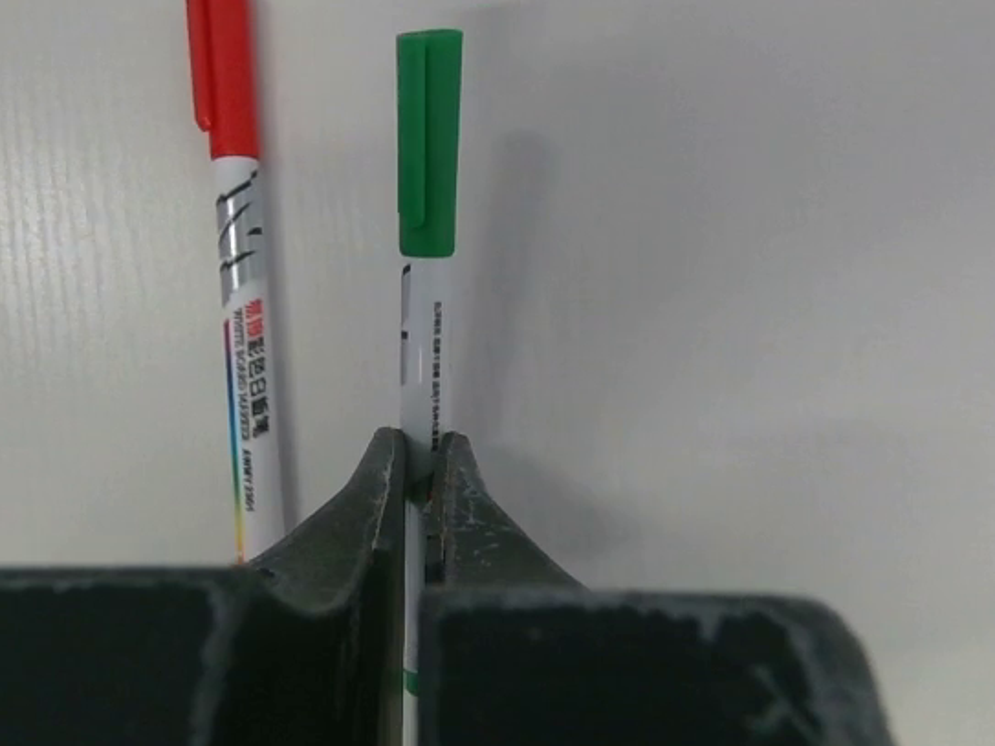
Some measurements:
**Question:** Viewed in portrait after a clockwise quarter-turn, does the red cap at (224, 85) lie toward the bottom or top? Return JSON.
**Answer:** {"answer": "top"}

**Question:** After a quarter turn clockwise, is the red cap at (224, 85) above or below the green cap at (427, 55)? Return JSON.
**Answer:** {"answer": "above"}

